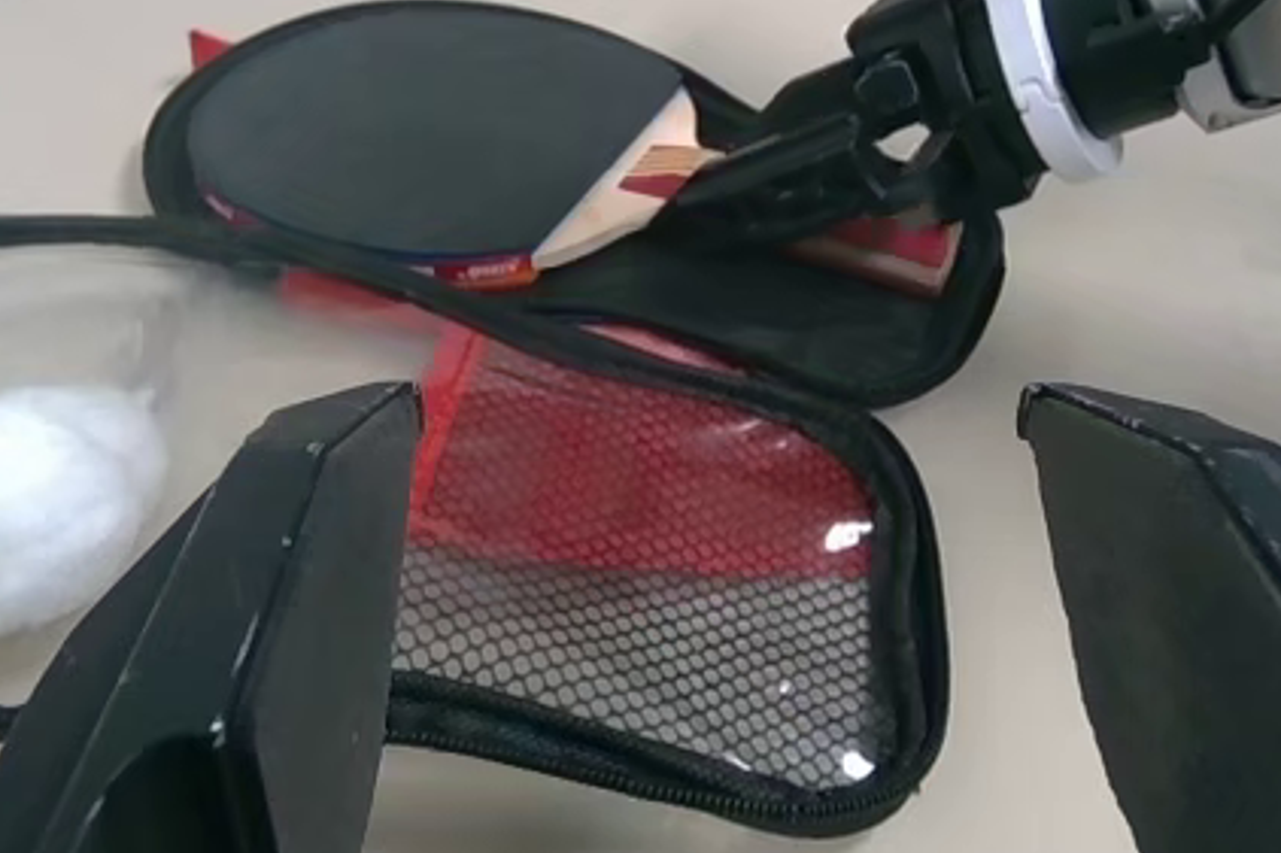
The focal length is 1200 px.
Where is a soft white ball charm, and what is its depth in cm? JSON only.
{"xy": [10, 514], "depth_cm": 21.8}
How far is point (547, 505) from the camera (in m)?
0.259
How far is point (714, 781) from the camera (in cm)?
20.3
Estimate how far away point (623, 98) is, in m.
0.399
